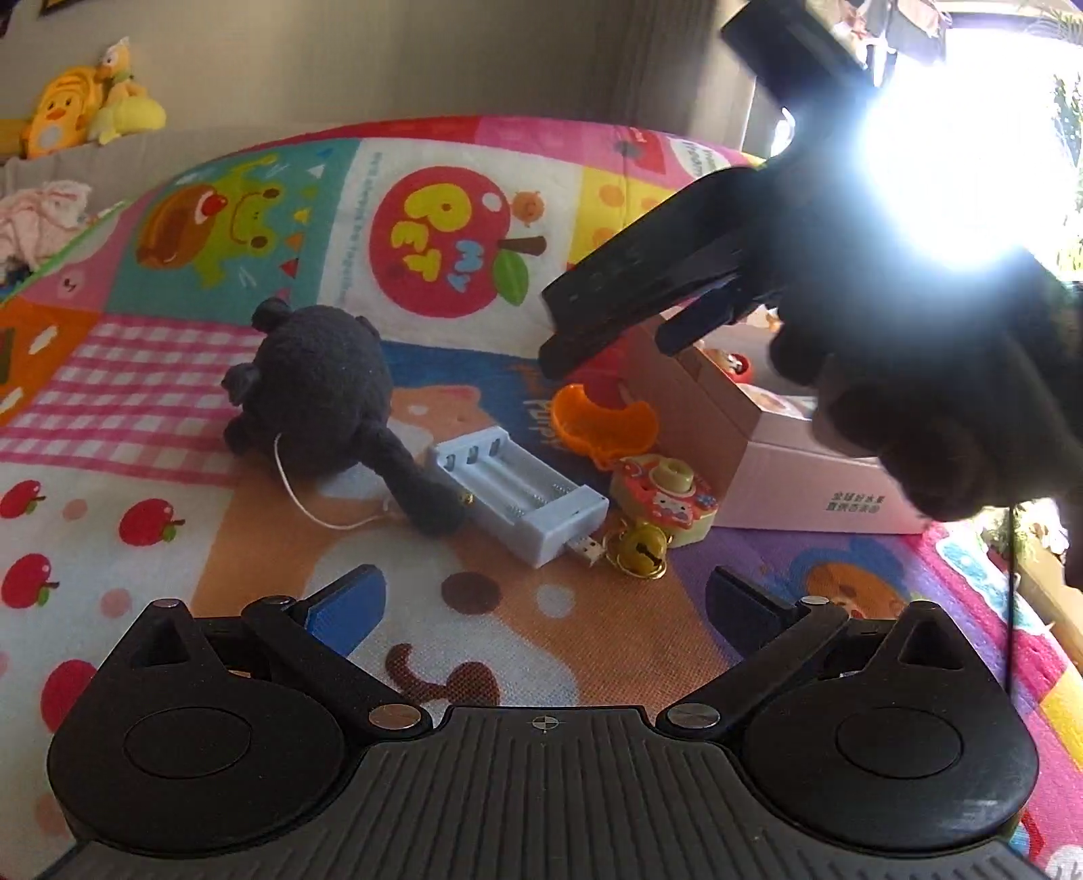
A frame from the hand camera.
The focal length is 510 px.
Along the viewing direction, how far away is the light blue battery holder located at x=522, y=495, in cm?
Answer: 23.0 cm
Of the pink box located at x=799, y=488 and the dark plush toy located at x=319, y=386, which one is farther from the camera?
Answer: the pink box
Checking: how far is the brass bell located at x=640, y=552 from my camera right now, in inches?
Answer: 8.0 in
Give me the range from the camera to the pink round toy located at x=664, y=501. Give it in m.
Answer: 0.229 m
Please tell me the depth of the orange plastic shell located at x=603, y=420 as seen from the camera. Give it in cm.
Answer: 27.9 cm
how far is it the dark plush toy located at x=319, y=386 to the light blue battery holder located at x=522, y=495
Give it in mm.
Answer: 102 mm
